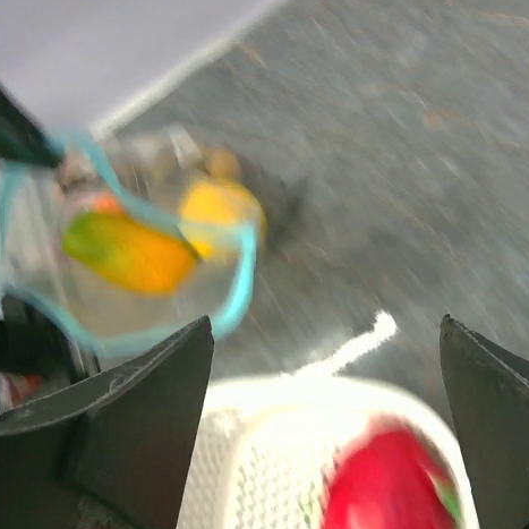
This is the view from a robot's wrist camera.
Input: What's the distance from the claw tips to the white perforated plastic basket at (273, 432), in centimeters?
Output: Around 27.9 centimeters, I'd say.
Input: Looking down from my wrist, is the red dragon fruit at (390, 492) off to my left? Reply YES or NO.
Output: NO
